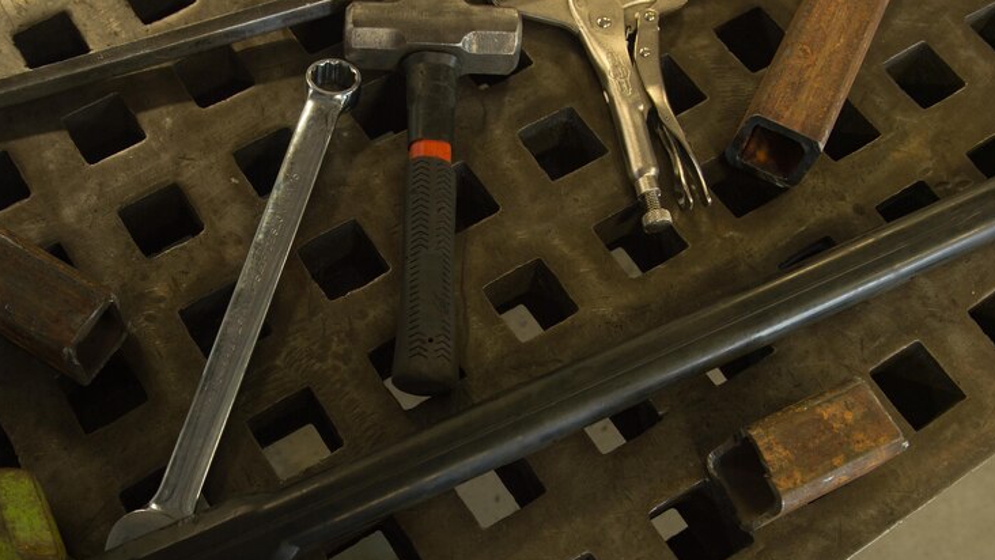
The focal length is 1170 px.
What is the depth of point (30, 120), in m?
0.731
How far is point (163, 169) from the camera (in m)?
0.722
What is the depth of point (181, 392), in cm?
67.5
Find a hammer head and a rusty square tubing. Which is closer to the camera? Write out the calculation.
Hammer head: pixel (434, 33), depth ≈ 71.2 cm
Rusty square tubing: pixel (806, 451), depth ≈ 64.0 cm
Comparison: 64.0 < 71.2
Closer: rusty square tubing
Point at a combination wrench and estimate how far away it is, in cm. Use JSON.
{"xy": [246, 303], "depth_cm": 67.2}
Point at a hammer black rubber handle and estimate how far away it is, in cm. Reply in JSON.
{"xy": [428, 233], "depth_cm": 68.1}
